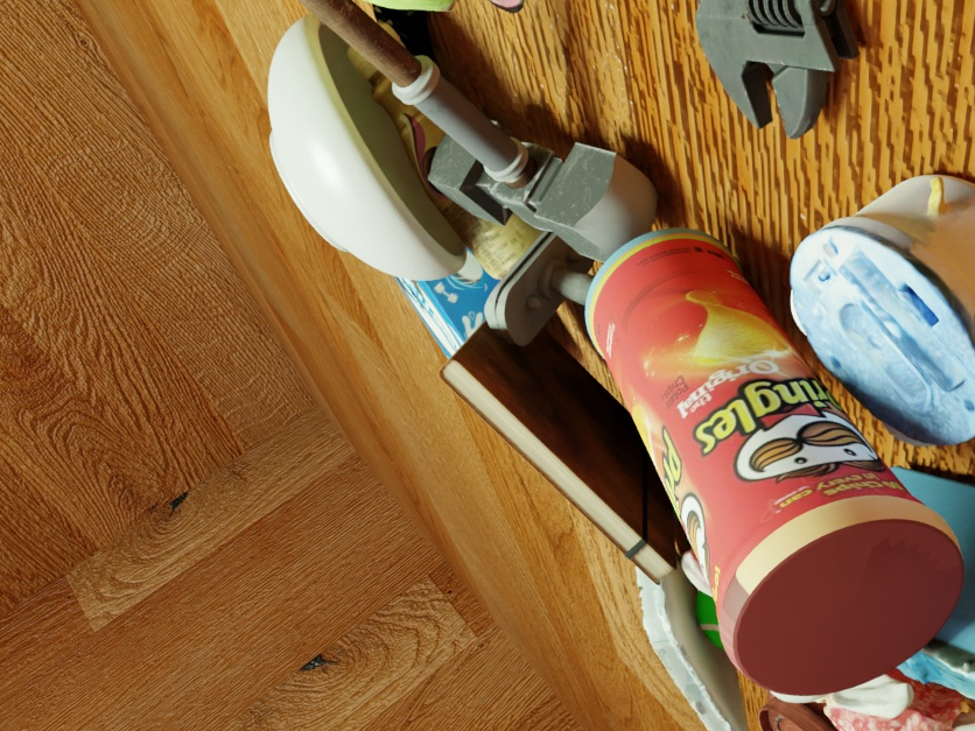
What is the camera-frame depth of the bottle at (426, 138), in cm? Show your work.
Opposite edges: (347, 51), (535, 242)
True size parallel to the image plane ≈ 16.5 cm
Apparent size = √((535 − 347)² + (242 − 51)²) = 268 px
Focal length ≈ 1070 px
Distance = focal length × true size ÷ apparent size = 1070 × 16.5 ÷ 268 = 65.9 cm
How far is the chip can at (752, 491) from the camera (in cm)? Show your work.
Opposite edges: (593, 279), (902, 662)
True size parallel to the image plane ≈ 20.4 cm
Apparent size = √((902 − 593)² + (662 − 279)²) = 492 px
Distance = focal length × true size ÷ apparent size = 1070 × 20.4 ÷ 492 = 44.4 cm
